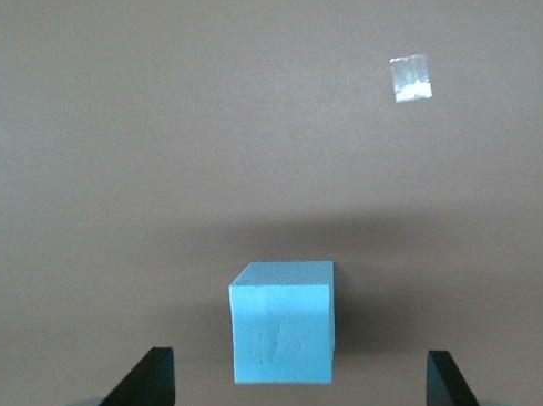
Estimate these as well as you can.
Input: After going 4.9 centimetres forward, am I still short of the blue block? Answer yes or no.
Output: Yes
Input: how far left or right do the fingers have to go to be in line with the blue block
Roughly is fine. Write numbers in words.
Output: Two centimetres left
